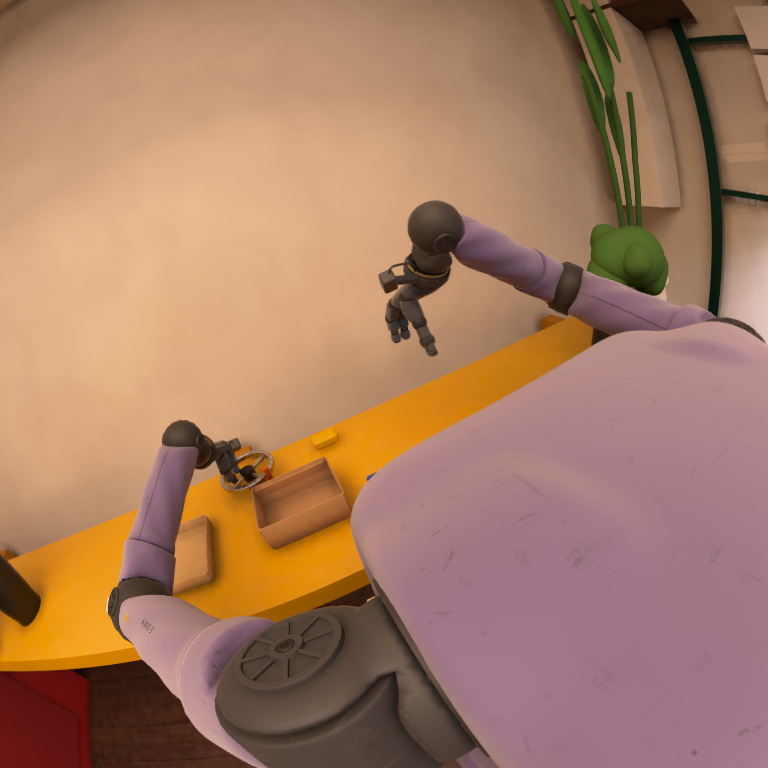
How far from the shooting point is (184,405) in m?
0.83

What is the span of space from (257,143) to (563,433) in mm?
923

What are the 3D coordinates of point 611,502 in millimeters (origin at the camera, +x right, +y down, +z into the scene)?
(100, 52, 117)

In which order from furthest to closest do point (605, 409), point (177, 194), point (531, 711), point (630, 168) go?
1. point (630, 168)
2. point (177, 194)
3. point (605, 409)
4. point (531, 711)

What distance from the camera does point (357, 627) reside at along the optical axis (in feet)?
0.41

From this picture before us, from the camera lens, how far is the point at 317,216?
81.0 cm

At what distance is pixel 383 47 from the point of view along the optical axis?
659mm

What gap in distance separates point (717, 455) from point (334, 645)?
0.20 m

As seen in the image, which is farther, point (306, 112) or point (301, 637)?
point (306, 112)

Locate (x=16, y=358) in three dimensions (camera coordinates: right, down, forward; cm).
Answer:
(-105.2, -7.3, 53.7)

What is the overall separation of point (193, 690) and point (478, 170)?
1.29 m

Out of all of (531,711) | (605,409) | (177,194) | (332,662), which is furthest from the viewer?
(177,194)

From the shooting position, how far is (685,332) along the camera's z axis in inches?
8.88

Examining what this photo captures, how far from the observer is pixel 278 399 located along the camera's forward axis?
0.95 m

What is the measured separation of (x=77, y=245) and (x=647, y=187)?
2.02m

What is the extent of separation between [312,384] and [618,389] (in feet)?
2.83

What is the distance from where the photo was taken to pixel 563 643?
0.07 meters

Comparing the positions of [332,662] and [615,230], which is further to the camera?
[615,230]

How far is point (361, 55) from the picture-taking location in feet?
2.14

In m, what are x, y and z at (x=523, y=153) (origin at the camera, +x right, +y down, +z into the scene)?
(0.528, -0.873, 0.982)

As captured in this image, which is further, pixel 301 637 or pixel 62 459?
pixel 62 459

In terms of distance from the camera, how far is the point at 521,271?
44.1cm

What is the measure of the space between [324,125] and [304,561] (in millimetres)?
1021
